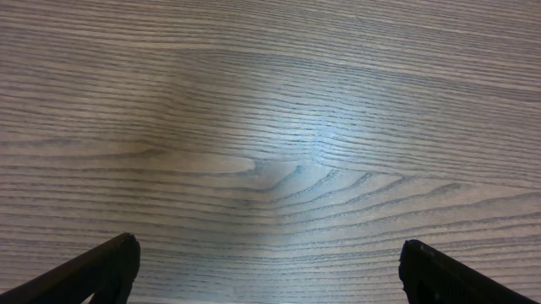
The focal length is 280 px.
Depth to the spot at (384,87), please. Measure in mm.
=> 239 millimeters
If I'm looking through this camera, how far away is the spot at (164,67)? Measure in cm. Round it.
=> 22 centimeters
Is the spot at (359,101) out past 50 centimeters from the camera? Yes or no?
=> No
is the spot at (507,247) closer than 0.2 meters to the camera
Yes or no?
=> No
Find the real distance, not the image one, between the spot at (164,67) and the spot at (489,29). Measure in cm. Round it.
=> 29 centimeters
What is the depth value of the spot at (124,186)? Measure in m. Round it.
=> 0.22 meters
